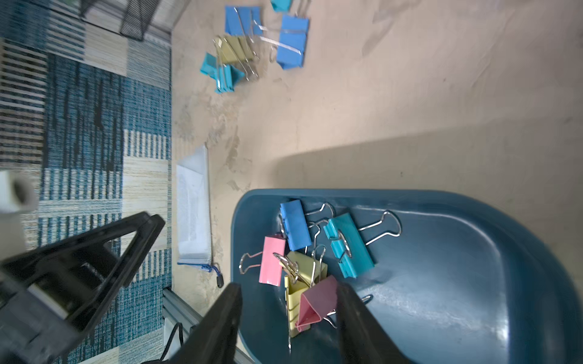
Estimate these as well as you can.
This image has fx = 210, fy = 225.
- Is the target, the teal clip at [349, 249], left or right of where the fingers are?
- Right.
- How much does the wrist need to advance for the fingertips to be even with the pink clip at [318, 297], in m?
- ~0.06 m.
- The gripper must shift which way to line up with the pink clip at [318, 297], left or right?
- Right.
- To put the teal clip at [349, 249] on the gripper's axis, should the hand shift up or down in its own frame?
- Down.
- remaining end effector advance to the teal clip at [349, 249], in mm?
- ~76 mm.
